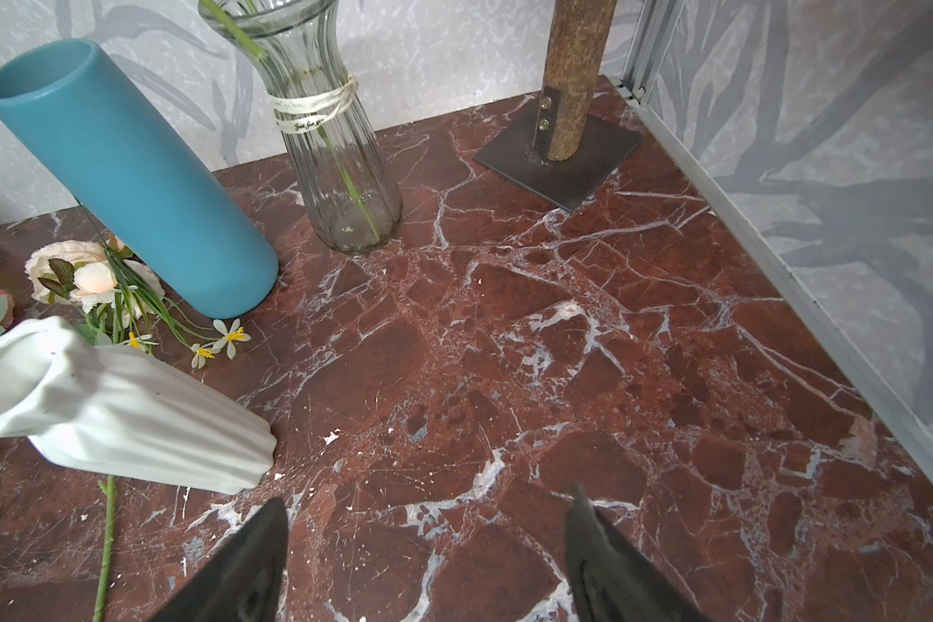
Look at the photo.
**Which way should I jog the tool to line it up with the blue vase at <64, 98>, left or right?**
Left

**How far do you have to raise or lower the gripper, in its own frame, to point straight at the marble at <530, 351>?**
Down by 0.081m

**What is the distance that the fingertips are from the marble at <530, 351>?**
0.240m

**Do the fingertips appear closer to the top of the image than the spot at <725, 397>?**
No

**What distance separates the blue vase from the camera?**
0.205m

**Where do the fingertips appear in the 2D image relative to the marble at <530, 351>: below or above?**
Below

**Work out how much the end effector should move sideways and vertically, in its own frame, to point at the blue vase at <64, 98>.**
Left by 0.214m / up by 0.102m

